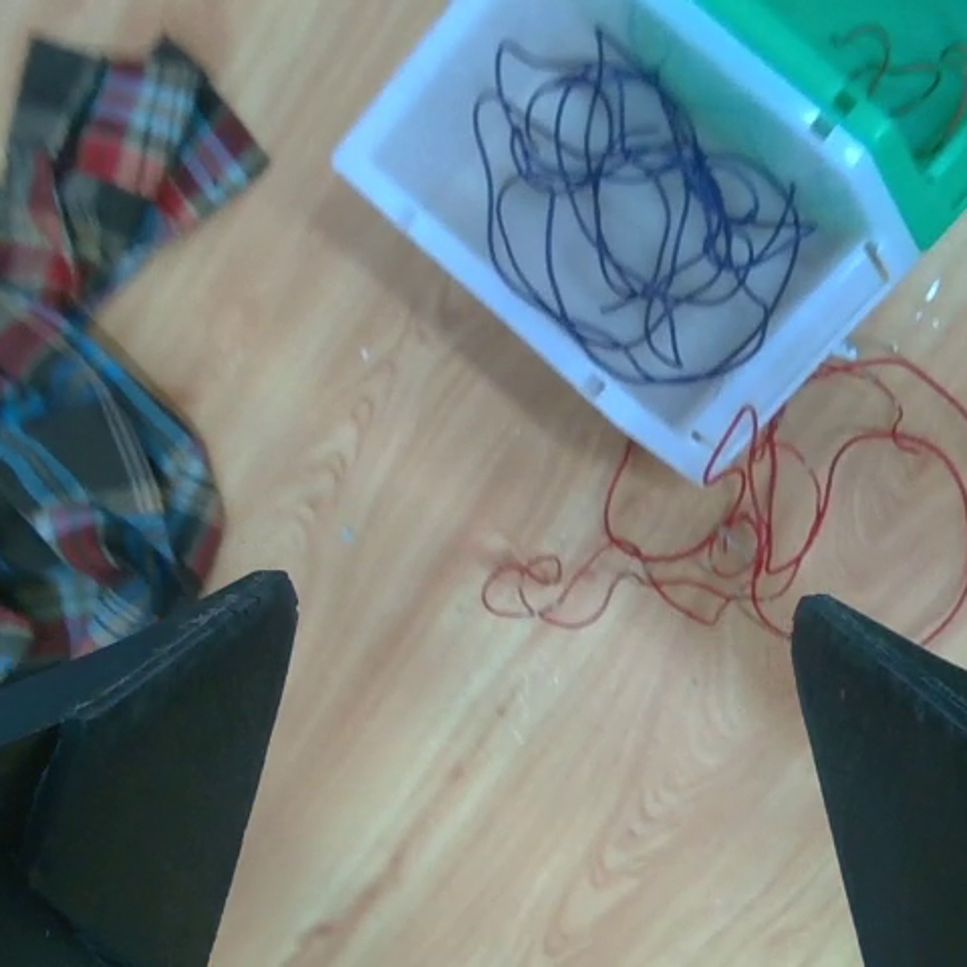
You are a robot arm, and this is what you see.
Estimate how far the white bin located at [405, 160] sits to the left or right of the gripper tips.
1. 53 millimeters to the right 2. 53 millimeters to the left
2. 53 millimeters to the left
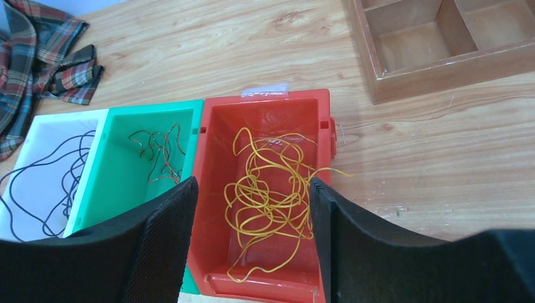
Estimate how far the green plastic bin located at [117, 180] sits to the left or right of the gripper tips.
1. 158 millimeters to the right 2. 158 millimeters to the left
2. 158 millimeters to the left
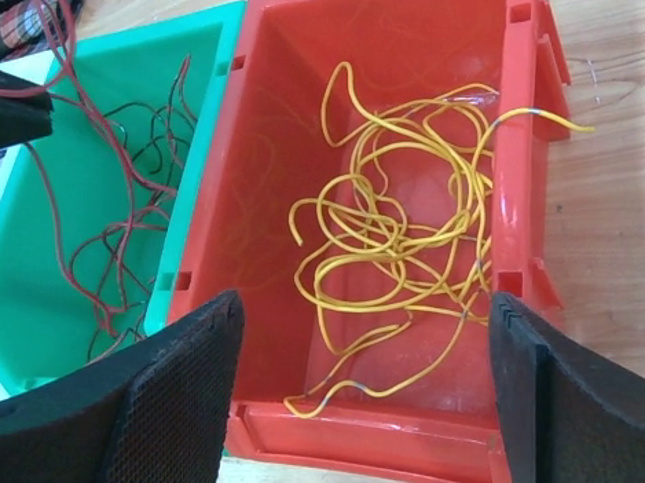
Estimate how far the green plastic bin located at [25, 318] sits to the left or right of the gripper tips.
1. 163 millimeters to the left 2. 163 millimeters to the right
1. 163 millimeters to the left
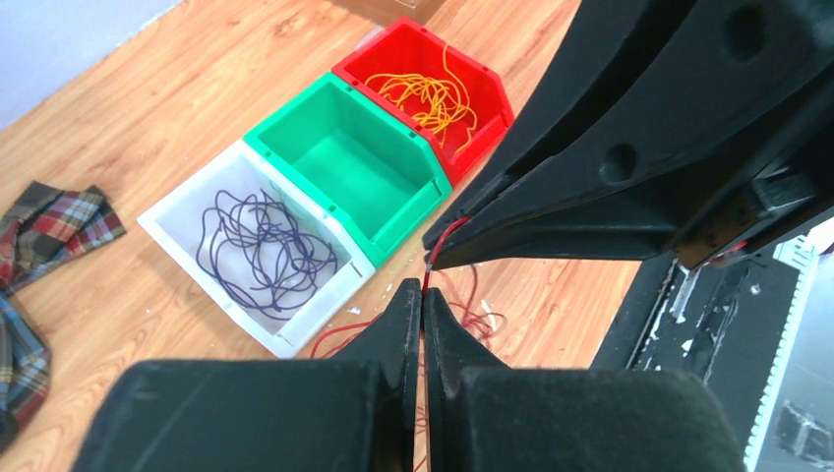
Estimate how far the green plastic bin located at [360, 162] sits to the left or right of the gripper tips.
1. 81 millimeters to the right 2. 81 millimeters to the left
2. 81 millimeters to the left
